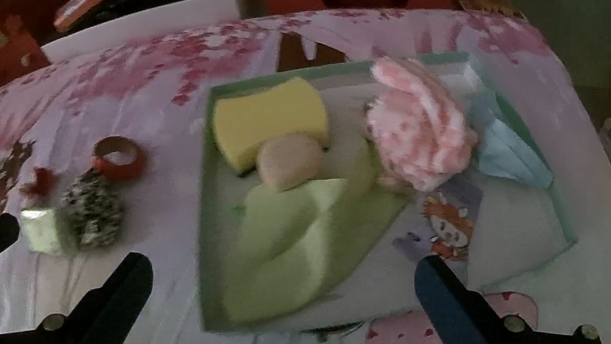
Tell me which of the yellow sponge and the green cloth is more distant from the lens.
yellow sponge
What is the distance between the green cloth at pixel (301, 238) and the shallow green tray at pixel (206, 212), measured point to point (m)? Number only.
0.077
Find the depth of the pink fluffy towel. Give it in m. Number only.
0.205
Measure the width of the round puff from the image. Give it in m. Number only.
0.052
